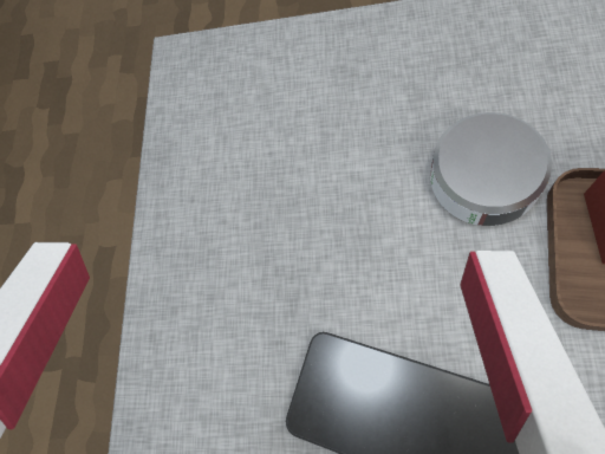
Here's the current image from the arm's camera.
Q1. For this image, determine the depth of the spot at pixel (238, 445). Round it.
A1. approx. 36 centimetres

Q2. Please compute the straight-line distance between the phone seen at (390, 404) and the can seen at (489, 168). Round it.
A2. approx. 19 centimetres

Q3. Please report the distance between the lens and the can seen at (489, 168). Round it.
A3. approx. 36 centimetres

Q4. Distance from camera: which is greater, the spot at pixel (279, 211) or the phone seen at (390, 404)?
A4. the spot at pixel (279, 211)

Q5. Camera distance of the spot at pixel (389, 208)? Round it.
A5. approx. 40 centimetres

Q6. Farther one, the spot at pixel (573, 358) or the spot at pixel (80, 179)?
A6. the spot at pixel (80, 179)

